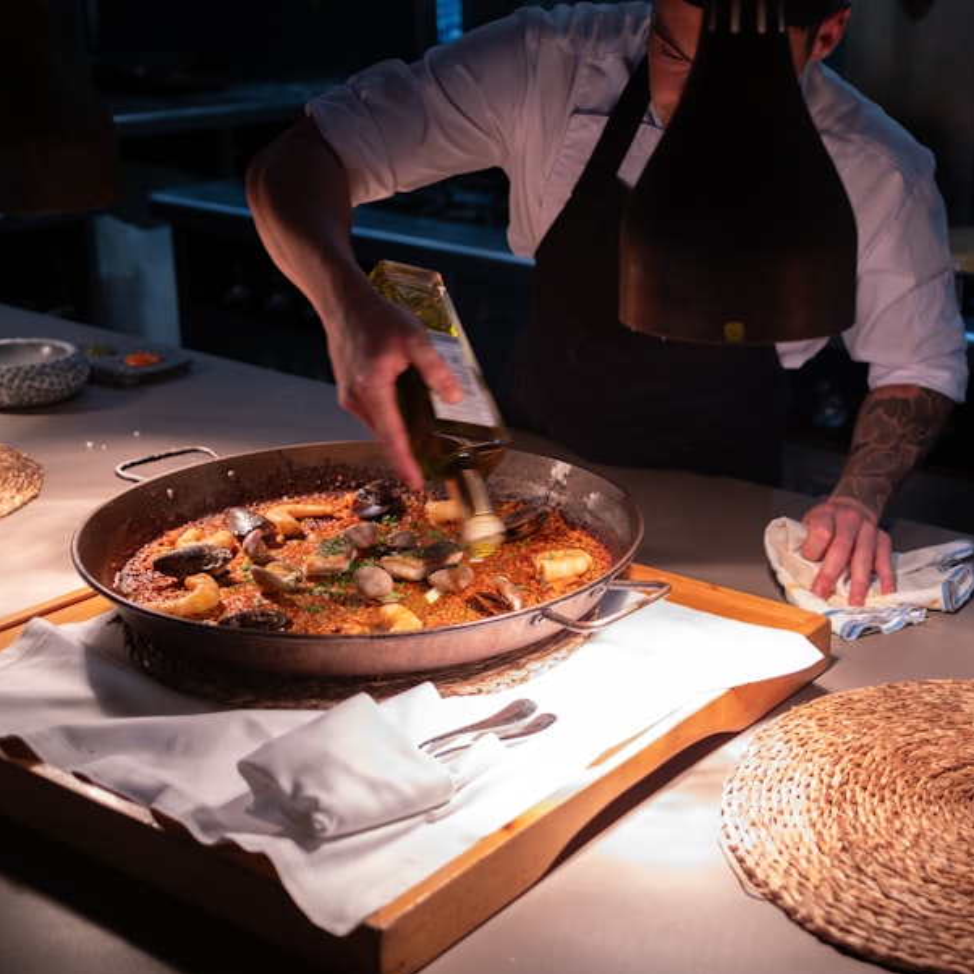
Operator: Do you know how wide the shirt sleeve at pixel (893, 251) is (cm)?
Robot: Around 19.6 centimetres.
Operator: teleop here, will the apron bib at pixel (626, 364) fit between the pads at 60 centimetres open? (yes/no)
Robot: Yes.
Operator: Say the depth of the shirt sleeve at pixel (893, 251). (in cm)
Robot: Around 230.9 centimetres.
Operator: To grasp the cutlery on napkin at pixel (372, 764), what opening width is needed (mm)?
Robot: Around 89 millimetres.
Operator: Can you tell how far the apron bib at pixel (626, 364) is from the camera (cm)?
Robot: Around 243.7 centimetres.
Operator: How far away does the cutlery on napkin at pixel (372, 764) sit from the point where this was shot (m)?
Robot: Around 1.619 metres.
